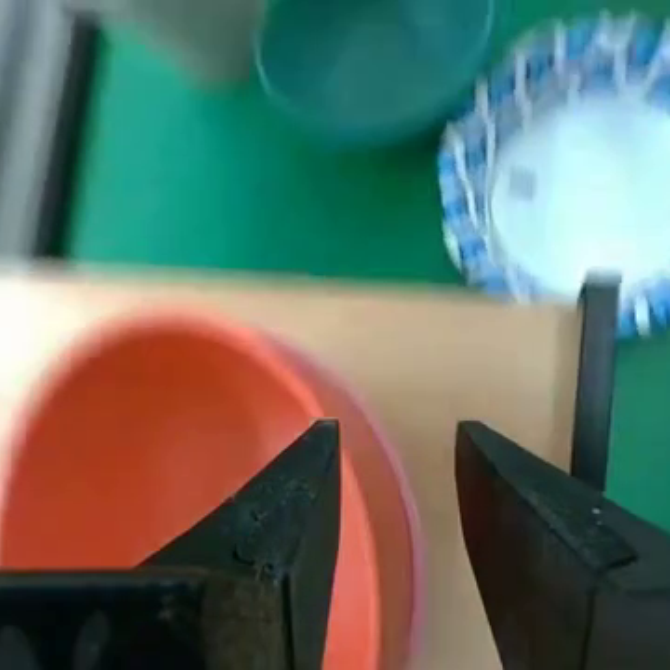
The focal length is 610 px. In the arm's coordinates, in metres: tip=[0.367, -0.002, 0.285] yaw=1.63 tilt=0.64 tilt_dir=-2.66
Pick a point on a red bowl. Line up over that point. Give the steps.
Red bowl: pixel (162, 494)
Spot straight below the gripper: (497, 470)
Gap right in the image ≈ -0.126 m
Gap up in the image ≈ -0.011 m
Image right, in the arm's axes = (cos(yaw), sin(yaw)) = (cos(1.63), sin(1.63)) = (-0.059, 0.998)
Image up, in the arm's axes = (-sin(yaw), cos(yaw)) = (-0.998, -0.059)
Move = gap right * image right + gap up * image up = -0.126 * (-0.059, 0.998) + (-0.011) * (-0.998, -0.059) = (0.018, -0.125) m
New position = tip + move = (0.367, -0.002) + (0.018, -0.125) = (0.385, -0.127) m
Length of the move = sqrt(0.018^2 + (-0.125)^2) = 0.126 m
Lined up to begin with (within 0.02 m)? 0.126 >= 0.02, so no
